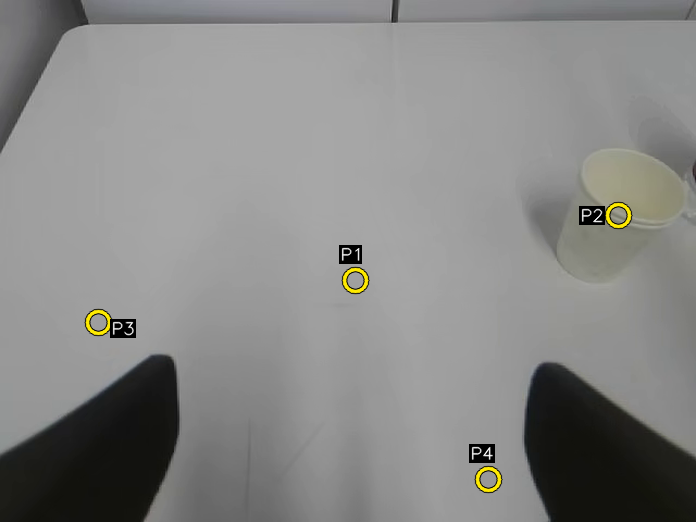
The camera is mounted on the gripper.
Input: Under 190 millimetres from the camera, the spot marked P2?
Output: No.
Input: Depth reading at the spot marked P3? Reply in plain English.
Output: Around 399 millimetres.
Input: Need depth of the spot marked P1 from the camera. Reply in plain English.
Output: It's 429 millimetres away.
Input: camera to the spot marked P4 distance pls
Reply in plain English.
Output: About 331 millimetres.
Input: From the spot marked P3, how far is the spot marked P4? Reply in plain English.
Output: approx 293 millimetres
